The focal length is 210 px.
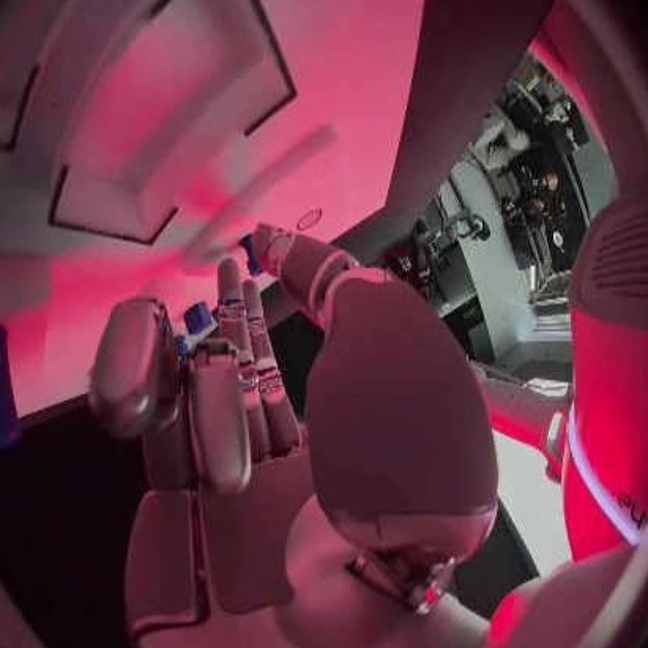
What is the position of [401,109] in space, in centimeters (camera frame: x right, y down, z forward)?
(4.8, -10.3, 9.9)

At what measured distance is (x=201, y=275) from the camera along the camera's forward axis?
0.134 meters

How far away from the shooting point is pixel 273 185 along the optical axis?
0.335 feet

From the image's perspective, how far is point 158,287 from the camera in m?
0.112

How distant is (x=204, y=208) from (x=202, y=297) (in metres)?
0.093

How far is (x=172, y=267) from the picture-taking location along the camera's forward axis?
0.350 feet

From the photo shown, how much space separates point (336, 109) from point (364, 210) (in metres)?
0.145

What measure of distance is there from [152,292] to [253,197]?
8.4cm

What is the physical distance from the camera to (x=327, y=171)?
0.394 feet

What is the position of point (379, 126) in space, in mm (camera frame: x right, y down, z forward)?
(35, -95, 106)

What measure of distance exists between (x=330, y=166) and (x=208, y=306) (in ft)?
0.487

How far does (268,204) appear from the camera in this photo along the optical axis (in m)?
0.114

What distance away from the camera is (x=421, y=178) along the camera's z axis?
8.81 inches

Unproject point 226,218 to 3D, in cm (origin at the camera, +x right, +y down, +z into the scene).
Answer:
(-5.3, -4.7, 10.3)

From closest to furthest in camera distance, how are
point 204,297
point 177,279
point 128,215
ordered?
point 128,215
point 177,279
point 204,297

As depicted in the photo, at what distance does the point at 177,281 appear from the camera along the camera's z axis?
121 millimetres

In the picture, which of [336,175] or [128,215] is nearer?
[128,215]

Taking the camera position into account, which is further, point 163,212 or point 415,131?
point 415,131

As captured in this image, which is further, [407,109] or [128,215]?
[407,109]

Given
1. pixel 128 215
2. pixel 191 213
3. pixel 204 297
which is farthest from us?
pixel 204 297

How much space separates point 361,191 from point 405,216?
0.706ft

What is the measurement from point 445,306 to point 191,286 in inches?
58.85

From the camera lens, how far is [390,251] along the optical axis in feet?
1.888
